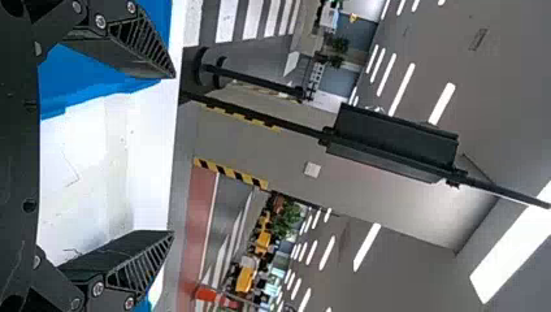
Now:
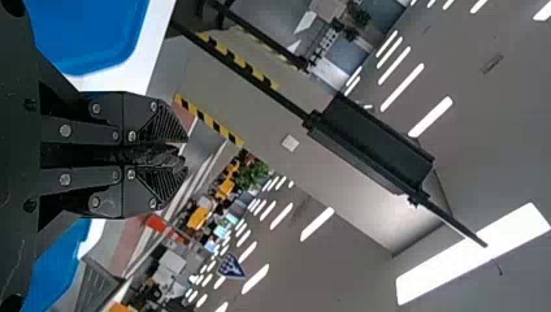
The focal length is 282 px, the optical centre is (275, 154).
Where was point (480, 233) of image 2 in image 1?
[539, 195]
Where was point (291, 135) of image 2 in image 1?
[311, 162]
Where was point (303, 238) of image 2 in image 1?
[356, 267]
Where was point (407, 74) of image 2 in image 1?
[402, 77]
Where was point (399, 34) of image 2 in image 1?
[381, 46]
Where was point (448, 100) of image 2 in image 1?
[451, 86]
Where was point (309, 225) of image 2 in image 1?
[359, 252]
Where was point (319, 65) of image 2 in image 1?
[315, 98]
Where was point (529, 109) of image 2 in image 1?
[534, 65]
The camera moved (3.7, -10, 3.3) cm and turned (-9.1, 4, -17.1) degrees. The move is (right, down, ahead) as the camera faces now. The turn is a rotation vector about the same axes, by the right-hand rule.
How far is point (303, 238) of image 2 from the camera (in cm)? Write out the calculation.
Same point in image 1: (356, 267)
Lens distortion: small
Corrected for the turn = (356, 267) rotated by (9.1, -4, 17.1) degrees = (304, 232)
Shift in y = 232 - 238 = -6 px, too small to triangulate
Estimated depth ≈ 546.8 cm
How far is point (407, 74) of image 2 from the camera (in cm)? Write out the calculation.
Same point in image 1: (402, 77)
Lens distortion: small
Corrected for the turn = (402, 77) rotated by (9.1, -4, 17.1) degrees = (408, 70)
Shift in y = 70 - 74 = -4 px, too small to triangulate
Estimated depth ≈ 634.8 cm
